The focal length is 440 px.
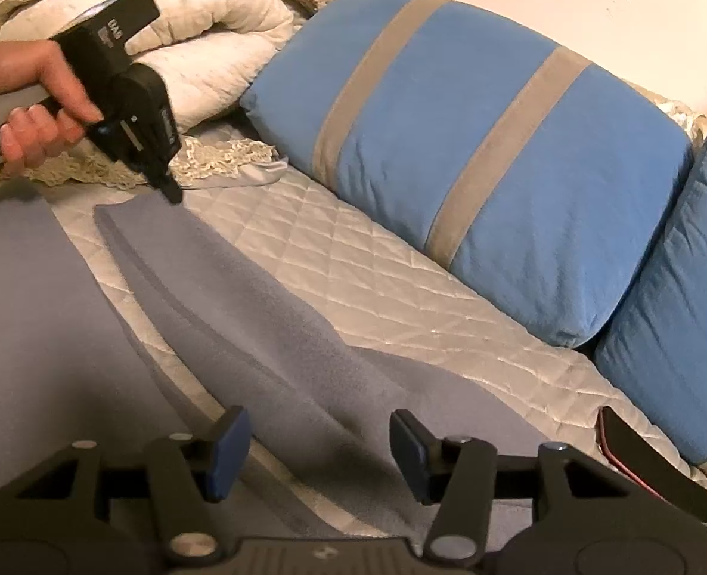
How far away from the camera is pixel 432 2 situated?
54.1 centimetres

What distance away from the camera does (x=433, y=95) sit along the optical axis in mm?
511

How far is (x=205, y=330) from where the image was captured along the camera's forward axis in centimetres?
21.4

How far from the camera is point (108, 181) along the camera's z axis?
40.4 centimetres

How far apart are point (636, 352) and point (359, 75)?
1.590 feet

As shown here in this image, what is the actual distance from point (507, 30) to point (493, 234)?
0.290 meters

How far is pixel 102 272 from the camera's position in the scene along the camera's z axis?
26.3 cm

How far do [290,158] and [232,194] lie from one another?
0.522 ft

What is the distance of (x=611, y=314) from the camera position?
1.374 feet

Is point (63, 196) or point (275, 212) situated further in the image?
point (275, 212)

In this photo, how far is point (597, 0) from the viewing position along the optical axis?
67.3 cm

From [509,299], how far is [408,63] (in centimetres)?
33.2

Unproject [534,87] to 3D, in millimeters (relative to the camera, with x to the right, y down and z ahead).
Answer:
(218, -240, 459)

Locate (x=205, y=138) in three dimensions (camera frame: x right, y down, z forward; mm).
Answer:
(-224, -234, 628)

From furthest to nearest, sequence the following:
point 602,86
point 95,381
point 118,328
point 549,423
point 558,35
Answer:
point 558,35, point 602,86, point 549,423, point 118,328, point 95,381

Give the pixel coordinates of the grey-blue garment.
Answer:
(230, 296)

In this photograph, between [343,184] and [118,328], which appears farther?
[343,184]

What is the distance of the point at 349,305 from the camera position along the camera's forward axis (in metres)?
0.372
